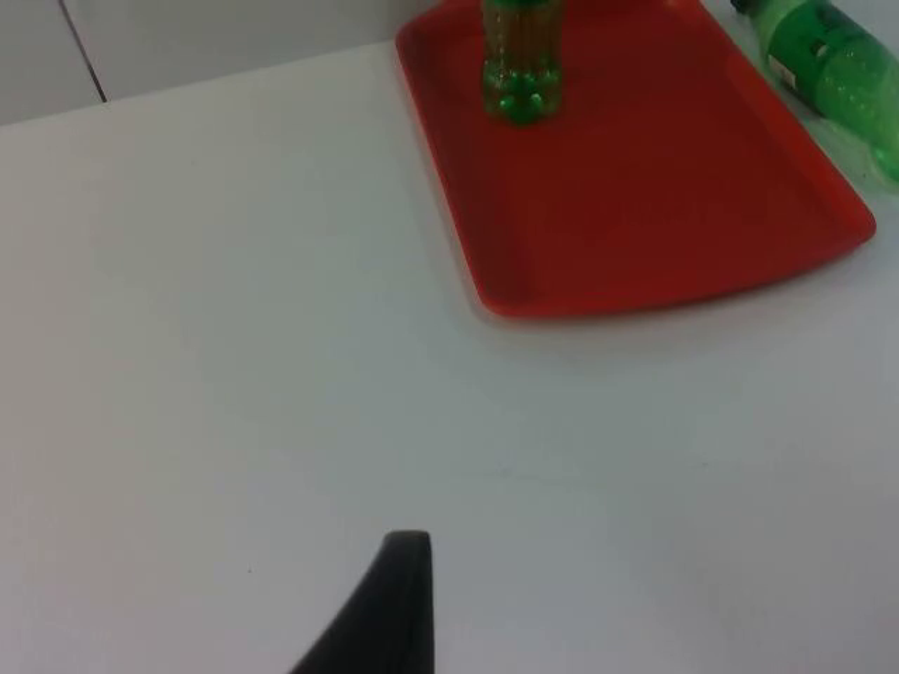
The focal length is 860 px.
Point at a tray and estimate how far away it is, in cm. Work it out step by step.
Position in the image: (632, 184)
Edge pixels: (441, 186), (776, 95)
Span in pixels = √((776 - 441)² + (186 - 95)²) = 347 px
Real span ≈ 25.9 cm
Depth = focal length · real span / span in pixels = 860 · 25.9 / 347 = 64.2 cm
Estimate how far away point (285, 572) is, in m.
0.43
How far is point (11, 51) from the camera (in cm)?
65.6
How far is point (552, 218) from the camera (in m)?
0.58
